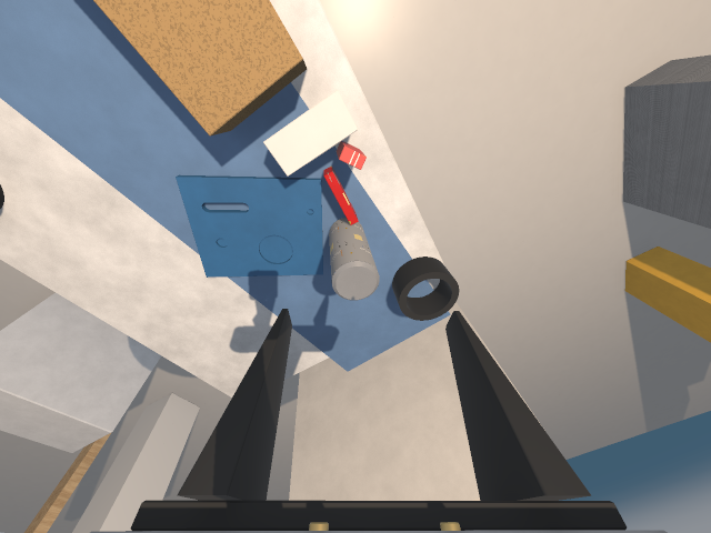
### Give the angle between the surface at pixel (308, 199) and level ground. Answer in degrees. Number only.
0

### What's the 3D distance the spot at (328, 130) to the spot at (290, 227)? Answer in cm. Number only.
14.5

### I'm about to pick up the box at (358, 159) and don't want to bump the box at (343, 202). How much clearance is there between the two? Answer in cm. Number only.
1.9

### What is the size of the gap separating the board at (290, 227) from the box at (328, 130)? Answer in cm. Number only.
1.2

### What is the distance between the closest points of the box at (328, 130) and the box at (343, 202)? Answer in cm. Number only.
2.4

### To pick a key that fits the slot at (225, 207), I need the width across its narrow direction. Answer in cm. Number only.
1.4

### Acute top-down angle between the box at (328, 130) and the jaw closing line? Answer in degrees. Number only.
31

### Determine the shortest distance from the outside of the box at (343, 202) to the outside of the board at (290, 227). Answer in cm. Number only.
0.8

